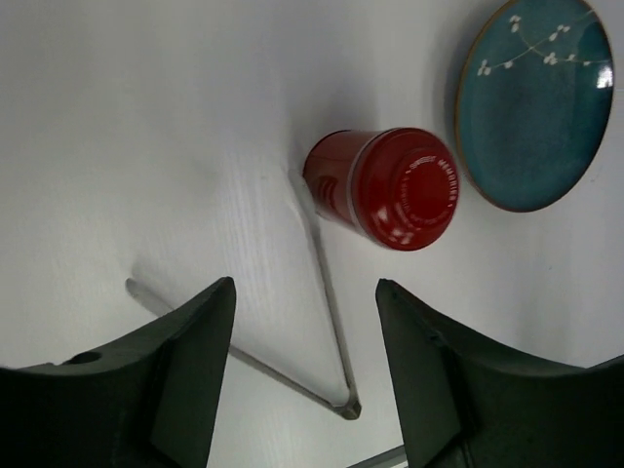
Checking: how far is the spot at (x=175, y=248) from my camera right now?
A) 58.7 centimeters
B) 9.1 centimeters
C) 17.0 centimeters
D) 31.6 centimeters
D) 31.6 centimeters
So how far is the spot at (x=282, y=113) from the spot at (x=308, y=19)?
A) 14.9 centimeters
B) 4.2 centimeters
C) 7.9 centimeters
C) 7.9 centimeters
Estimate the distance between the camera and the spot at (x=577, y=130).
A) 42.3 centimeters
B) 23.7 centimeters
A) 42.3 centimeters
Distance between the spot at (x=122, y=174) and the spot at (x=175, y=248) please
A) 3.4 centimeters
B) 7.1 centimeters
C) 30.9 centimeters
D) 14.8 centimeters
B) 7.1 centimeters
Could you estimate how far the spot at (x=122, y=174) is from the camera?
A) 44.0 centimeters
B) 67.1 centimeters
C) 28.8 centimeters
C) 28.8 centimeters
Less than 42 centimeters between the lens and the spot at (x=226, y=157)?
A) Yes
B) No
A) Yes
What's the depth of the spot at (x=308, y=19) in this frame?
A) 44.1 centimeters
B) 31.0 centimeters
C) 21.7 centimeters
B) 31.0 centimeters
